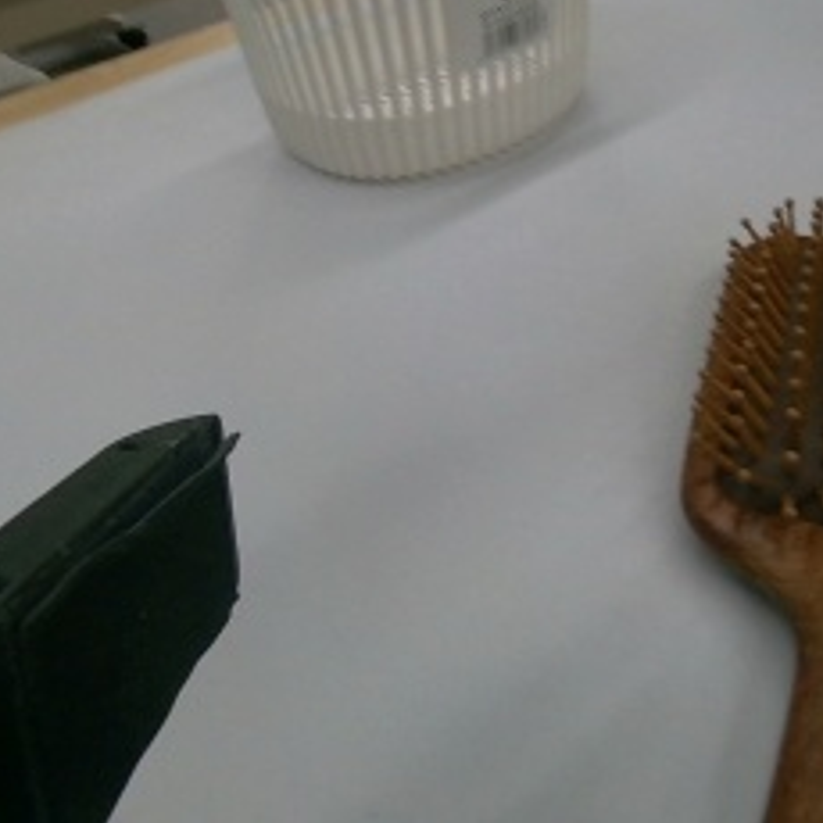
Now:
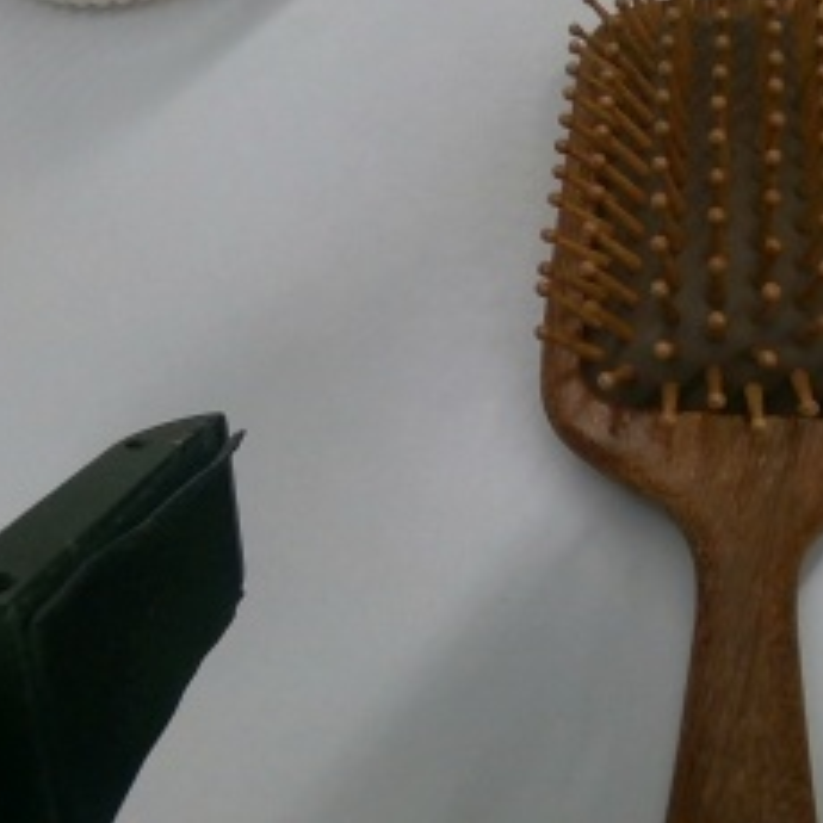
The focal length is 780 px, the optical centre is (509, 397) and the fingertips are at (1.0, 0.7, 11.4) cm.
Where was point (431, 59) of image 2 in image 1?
[611, 250]
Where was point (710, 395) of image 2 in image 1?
out of view
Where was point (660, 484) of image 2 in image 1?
[772, 571]
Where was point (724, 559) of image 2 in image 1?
out of view
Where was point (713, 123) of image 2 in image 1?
out of view
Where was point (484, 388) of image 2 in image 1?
[623, 489]
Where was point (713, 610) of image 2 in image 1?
[811, 672]
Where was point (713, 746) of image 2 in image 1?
[805, 776]
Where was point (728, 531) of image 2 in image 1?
out of view
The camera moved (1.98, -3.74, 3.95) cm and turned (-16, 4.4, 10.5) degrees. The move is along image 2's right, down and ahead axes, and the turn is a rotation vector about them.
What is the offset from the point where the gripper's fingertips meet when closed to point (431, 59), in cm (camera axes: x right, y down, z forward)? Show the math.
In image 1: (611, 250)
Lens distortion: small
Without the rotation = (611, 250) rotated by (16, -4.4, -10.5) degrees = (505, -5)
Parallax in x = 505 - 431 = 74 px
Pixels from centre = 505 - 509 = -4 px
Depth = (focal length · move right - pixels from centre · move ahead) / parallax = (780 · 1.98 - (-4) · 3.95) / 74 = (1544.4 - (-15.8)) / 74 = 1560.2 / 74 = 21.1 cm
Right of the camera = (x - centre x) · depth / focal length = (431 - 509) · 21.1 / 780 = -2.1 cm
Down from the camera = (y - centre y) · depth / focal length = (59 - 397) · 21.1 / 780 = -9.1 cm
Offset = (right, down, depth) - fingertips = (-2.1, -9.1, 21.1) - (1.0, 0.7, 11.4) = (-3.1, -9.8, 9.7) cm
Would closing now pinch that exact spot? no
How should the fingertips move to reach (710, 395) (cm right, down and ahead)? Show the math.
In image 1: out of view, so can't triangulate
Depth by eye ≈ 14.1 cm
Right of the camera = (x - centre x) · depth / focal length = (710 - 509) · 14.1 / 780 = 3.6 cm
Down from the camera = (y - centre y) · depth / focal length = (395 - 397) · 14.1 / 780 = 0.0 cm
Offset = (right, down, depth) - fingertips = (3.6, 0.0, 14.1) - (1.0, 0.7, 11.4) = (2.6, -0.7, 2.7) cm
Would closing now pinch that exact spot? no
